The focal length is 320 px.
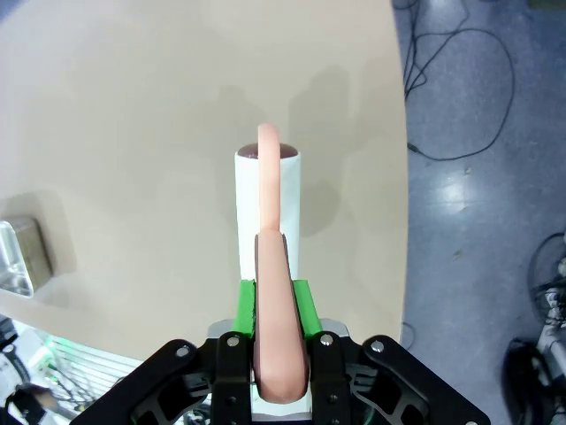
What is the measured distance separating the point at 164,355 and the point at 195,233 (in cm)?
24.6

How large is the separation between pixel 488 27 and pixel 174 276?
3.880ft

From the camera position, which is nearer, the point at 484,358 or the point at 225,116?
the point at 225,116

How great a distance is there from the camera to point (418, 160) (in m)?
1.006

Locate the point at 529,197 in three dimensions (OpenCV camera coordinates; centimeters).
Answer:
(90.8, -7.3, 94.5)

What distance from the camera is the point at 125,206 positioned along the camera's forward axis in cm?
35.1

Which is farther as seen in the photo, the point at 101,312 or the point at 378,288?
the point at 101,312

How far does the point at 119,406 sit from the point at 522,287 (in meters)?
1.431

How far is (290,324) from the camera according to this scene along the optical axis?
0.399 feet

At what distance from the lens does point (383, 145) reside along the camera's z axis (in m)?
0.277

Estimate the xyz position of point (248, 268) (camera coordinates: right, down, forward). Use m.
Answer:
(-0.026, 0.036, 0.226)

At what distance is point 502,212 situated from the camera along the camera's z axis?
0.985m

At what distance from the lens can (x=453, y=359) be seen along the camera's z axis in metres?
1.202

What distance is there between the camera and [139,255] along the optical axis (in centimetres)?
36.7

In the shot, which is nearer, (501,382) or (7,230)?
(7,230)

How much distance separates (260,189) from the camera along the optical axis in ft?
0.627

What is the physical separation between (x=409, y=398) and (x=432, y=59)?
108.3 centimetres
